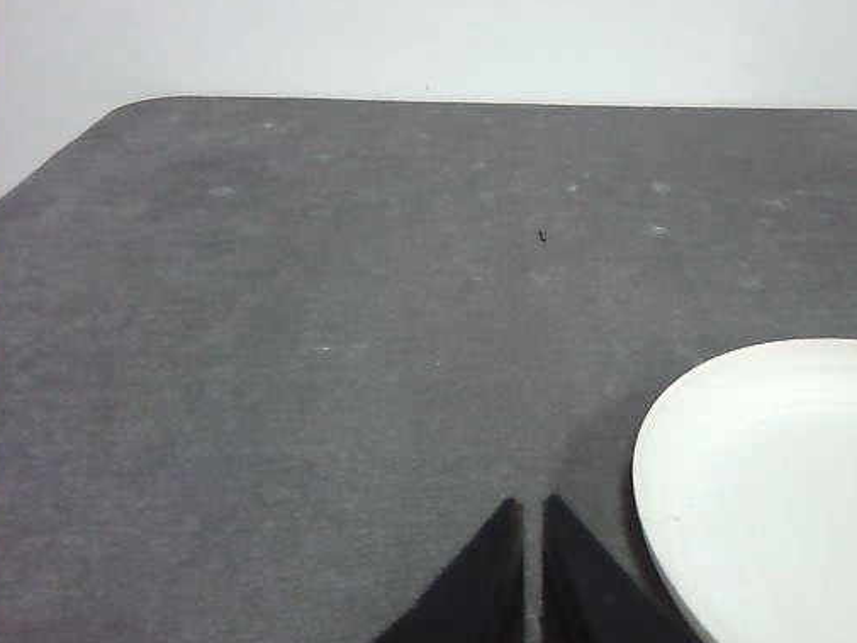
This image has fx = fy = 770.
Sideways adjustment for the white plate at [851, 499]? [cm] 12.0 centimeters to the right.
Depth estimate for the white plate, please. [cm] About 29.5 centimeters.
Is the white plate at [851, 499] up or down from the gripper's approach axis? Down.
